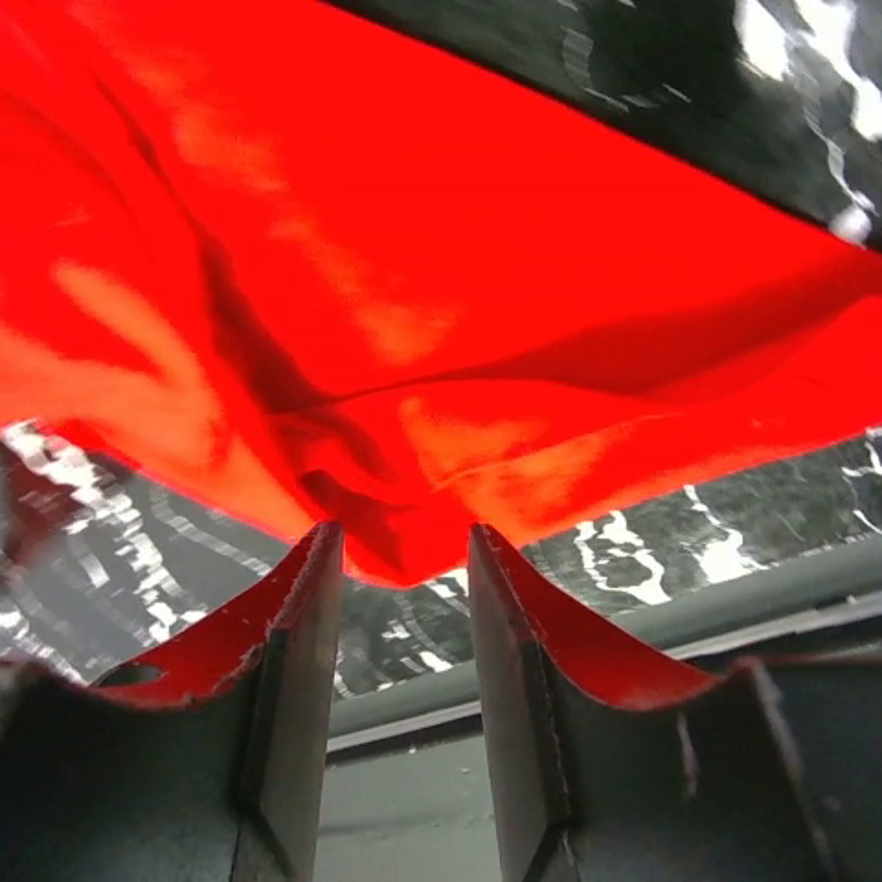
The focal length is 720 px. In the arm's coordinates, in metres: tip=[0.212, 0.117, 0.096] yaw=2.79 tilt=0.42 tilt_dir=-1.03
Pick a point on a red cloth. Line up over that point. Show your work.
Red cloth: at (287, 258)
Where the gripper would land: (500, 357)
Gap right in the image ≈ -0.066 m
Gap up in the image ≈ 0.025 m
Image right, in the arm's axes = (cos(yaw), sin(yaw)) = (cos(2.79), sin(2.79)) = (-0.939, 0.344)
Image up, in the arm's axes = (-sin(yaw), cos(yaw)) = (-0.344, -0.939)
Move = gap right × image right + gap up × image up = -0.066 × (-0.939, 0.344) + 0.025 × (-0.344, -0.939) = (0.053, -0.046) m
New position = tip + move = (0.212, 0.117) + (0.053, -0.046) = (0.265, 0.071) m
Length of the move = √(0.053² + (-0.046)²) = 0.070 m
Lined up before moving (within 0.02 m)? 0.070 ≥ 0.02, so no
